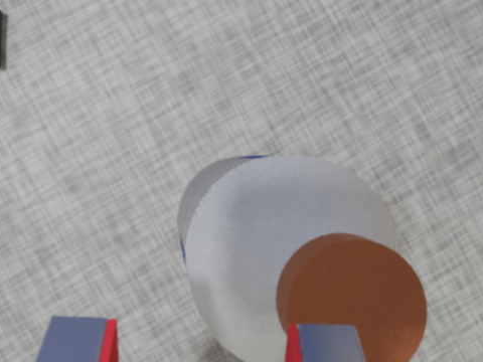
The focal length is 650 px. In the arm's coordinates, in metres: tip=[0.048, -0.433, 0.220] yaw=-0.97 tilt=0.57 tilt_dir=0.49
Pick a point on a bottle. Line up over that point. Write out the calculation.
Bottle: at (316, 277)
Where the gripper would land: (173, 212)
Gap right in the image ≈ 0.025 m
Gap up in the image ≈ 0.005 m (measured in the arm's xy plane; from this camera angle, the point appears below the landing spot)
Image right, in the arm's axes = (cos(yaw), sin(yaw)) = (cos(-0.97), sin(-0.97)) = (0.565, -0.825)
Image up, in the arm's axes = (-sin(yaw), cos(yaw)) = (0.825, 0.565)
Move = gap right × image right + gap up × image up = 0.025 × (0.565, -0.825) + 0.005 × (0.825, 0.565) = (0.018, -0.018) m
Target = tip + move = (0.048, -0.433) + (0.018, -0.018) = (0.066, -0.451) m
Length of the move = √(0.018² + (-0.018)²) = 0.025 m
Lined up already (within 0.02 m)? 0.025 ≥ 0.02, so no
